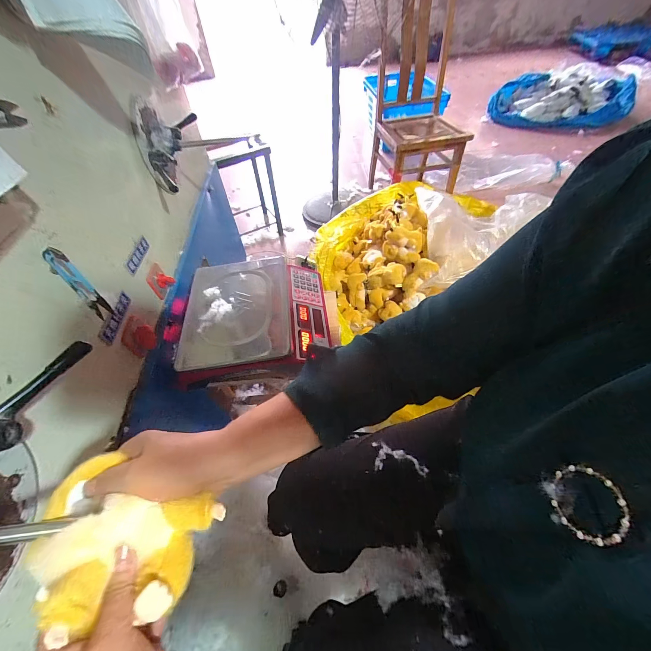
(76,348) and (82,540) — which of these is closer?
(82,540)

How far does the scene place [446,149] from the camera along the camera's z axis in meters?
1.525

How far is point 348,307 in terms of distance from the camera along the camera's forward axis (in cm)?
115.2

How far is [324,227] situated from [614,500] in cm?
127.4

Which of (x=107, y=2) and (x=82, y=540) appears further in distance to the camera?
(x=107, y=2)

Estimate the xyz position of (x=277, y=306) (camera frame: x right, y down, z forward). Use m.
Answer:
(-0.107, -0.043, 0.640)

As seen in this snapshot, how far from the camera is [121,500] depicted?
21.3cm

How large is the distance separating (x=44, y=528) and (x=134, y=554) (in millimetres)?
76

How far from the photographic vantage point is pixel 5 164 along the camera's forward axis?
10.75 inches

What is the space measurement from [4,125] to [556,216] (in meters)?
0.559

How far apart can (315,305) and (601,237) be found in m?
0.556

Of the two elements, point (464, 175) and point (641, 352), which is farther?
point (464, 175)

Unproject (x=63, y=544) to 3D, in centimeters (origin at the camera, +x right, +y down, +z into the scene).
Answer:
(-17.8, 14.9, 19.3)

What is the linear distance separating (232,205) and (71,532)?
205.1cm

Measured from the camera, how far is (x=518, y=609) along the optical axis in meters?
0.292

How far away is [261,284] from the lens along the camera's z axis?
668mm

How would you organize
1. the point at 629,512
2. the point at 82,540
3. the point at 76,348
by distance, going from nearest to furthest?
the point at 629,512 < the point at 82,540 < the point at 76,348

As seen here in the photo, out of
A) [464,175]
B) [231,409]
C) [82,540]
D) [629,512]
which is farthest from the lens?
[464,175]

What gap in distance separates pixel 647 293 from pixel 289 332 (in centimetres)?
52.1

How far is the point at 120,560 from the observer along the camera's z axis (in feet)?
0.670

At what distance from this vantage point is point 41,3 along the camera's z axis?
338 mm

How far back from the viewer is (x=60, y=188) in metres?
0.412

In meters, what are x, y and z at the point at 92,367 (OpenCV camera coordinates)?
(-0.351, 0.063, 0.429)
